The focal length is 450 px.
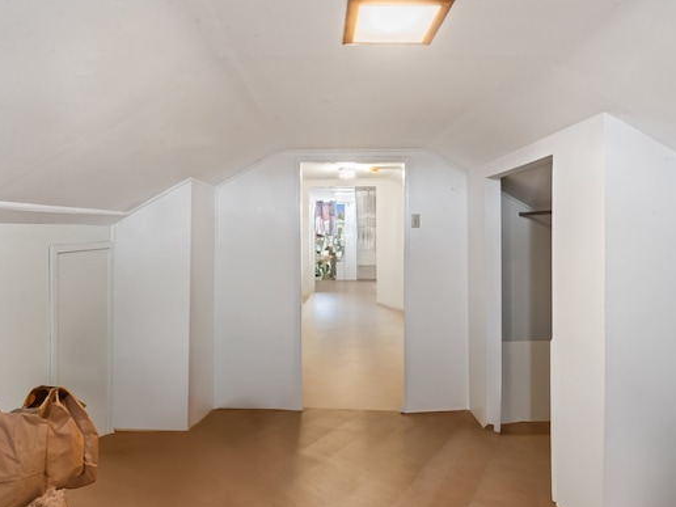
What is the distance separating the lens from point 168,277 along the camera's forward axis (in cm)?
323

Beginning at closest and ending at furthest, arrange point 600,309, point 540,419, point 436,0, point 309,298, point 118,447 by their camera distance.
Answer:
1. point 436,0
2. point 600,309
3. point 118,447
4. point 540,419
5. point 309,298

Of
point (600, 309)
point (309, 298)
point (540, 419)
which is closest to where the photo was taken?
point (600, 309)

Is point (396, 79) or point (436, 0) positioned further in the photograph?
point (396, 79)

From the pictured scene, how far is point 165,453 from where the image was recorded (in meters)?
2.91

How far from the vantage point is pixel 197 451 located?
296 cm

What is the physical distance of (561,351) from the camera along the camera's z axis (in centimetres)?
231

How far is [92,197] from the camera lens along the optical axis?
245cm

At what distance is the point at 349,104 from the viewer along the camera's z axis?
237 cm

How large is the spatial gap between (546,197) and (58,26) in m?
3.29

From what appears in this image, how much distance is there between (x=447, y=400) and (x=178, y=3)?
345 centimetres

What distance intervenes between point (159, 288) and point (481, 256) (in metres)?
2.43

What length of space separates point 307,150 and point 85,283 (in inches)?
76.0

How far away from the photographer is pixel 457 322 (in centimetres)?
377

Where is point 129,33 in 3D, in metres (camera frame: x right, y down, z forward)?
(-0.60, -0.64, 1.26)

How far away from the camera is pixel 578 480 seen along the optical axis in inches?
84.4

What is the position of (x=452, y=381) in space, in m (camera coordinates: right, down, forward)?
(0.95, 1.07, 3.77)

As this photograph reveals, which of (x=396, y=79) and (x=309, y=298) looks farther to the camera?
(x=309, y=298)

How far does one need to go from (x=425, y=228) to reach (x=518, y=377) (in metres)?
1.38

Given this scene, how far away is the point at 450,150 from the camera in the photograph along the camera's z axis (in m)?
3.42

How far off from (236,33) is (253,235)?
2.35 metres

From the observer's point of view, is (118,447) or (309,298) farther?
(309,298)

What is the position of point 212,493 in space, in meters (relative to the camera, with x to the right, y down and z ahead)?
(-0.69, 1.32, 2.47)
